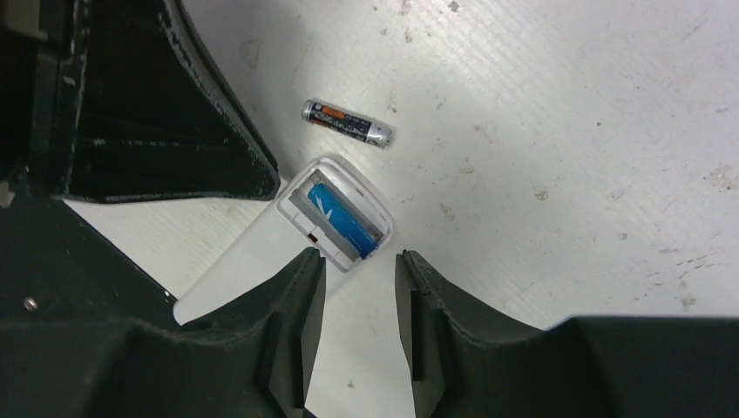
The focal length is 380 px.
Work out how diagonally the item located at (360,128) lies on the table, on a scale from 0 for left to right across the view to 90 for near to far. about 18°
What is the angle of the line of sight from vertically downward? about 20°
